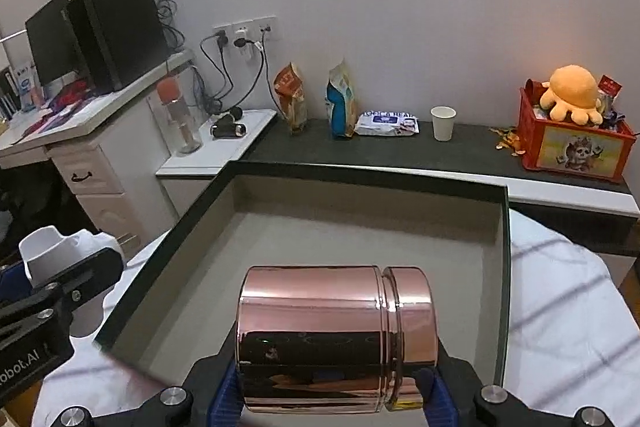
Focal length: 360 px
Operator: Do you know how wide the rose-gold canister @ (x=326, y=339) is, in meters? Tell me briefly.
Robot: The span of the rose-gold canister @ (x=326, y=339) from edge to edge is 0.051m.
